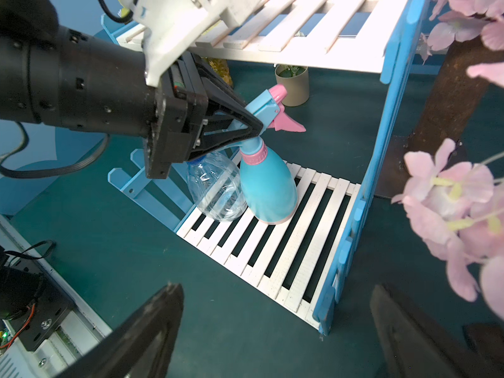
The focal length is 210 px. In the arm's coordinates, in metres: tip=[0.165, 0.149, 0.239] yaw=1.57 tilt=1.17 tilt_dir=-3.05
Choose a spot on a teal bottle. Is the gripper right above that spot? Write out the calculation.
Teal bottle: pixel (269, 186)
Spot straight below the gripper: (308, 349)
Gap right in the image ~ -0.032 m
Gap up in the image ~ 0.172 m
Image right, in the arm's axes = (cos(yaw), sin(yaw)) = (cos(1.57), sin(1.57)) = (0.001, 1.000)
Image up, in the arm's axes = (-sin(yaw), cos(yaw)) = (-1.000, 0.001)
Move = gap right * image right + gap up * image up = -0.032 * (0.001, 1.000) + 0.172 * (-1.000, 0.001) = (-0.172, -0.032) m
New position = tip + move = (0.165, 0.149) + (-0.172, -0.032) = (-0.007, 0.117) m
Distance to move = sqrt((-0.172)**2 + (-0.032)**2) = 0.175 m
Lined up (within 0.02 m)? 0.175 >= 0.02, so no
